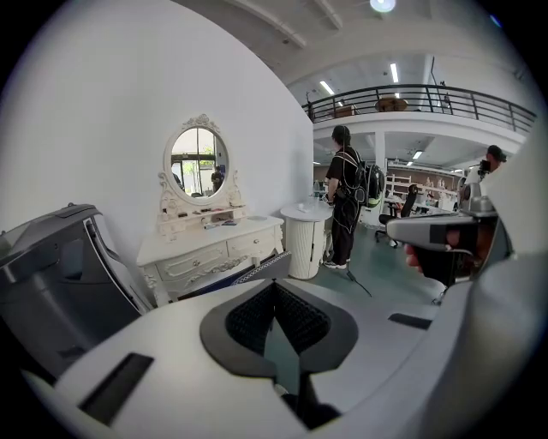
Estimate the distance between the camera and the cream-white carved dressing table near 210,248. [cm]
67.3
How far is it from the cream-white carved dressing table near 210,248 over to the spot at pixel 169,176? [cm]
59.6
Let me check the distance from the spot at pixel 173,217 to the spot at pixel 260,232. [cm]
63.2
